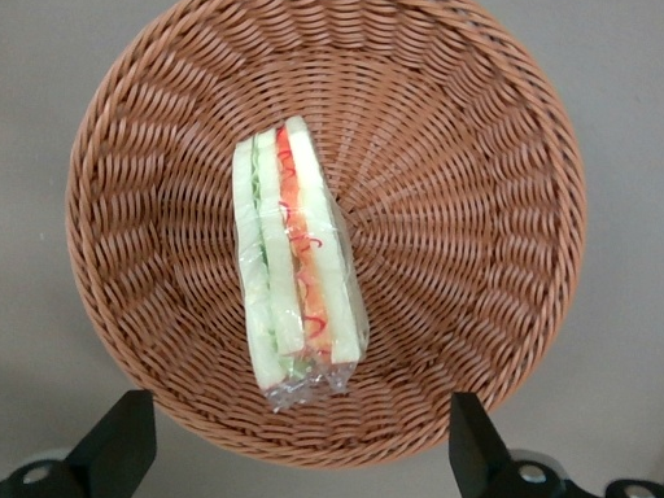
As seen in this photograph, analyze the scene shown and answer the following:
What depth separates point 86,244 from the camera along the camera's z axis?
0.286 metres

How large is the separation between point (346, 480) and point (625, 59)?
34.8 centimetres

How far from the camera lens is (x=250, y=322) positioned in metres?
0.233

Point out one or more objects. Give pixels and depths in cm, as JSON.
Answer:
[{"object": "basket", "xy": [470, 90], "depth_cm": 28.9}]

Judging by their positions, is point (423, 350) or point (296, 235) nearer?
point (296, 235)

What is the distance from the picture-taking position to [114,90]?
267mm

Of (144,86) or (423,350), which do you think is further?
(423,350)

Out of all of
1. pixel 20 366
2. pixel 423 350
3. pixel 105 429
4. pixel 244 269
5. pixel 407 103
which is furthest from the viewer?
pixel 20 366

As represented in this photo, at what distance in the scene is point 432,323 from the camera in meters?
0.335

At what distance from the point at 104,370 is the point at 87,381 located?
0.63 inches

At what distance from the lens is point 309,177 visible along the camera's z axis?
26.4 centimetres

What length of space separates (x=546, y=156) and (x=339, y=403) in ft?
0.662

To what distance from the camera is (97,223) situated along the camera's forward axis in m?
0.290

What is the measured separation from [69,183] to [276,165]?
11.7cm

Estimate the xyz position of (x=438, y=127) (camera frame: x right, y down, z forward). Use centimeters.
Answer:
(6.6, -7.5, 30.7)

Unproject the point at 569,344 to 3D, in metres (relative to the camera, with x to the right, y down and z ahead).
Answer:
(0.168, 0.067, 0.352)

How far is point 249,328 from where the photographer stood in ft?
0.763

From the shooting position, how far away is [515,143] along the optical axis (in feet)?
0.943
